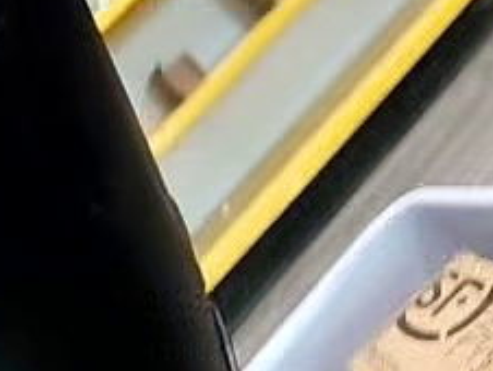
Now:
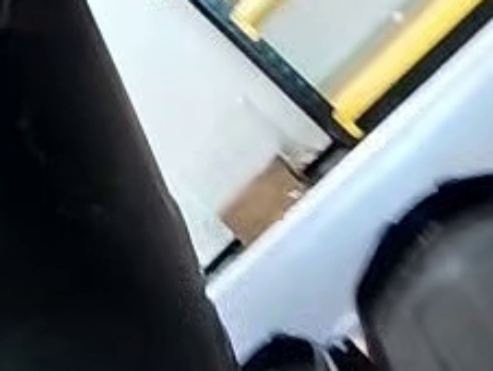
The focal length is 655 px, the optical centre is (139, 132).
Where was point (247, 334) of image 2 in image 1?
out of view
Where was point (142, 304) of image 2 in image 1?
on the gripper
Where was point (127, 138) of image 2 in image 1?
on the gripper
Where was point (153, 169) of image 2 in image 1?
on the gripper
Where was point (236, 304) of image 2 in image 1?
out of view
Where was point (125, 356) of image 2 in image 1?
on the gripper
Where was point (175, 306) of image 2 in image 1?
on the gripper
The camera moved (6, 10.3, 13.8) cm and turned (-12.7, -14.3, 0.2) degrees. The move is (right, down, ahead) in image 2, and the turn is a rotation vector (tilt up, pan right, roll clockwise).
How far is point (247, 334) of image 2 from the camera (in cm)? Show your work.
In image 1: out of view, so can't triangulate
Estimated depth ≈ 46.2 cm
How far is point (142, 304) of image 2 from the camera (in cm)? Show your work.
In image 1: it moves with the camera, so can't triangulate
Estimated depth ≈ 6.8 cm
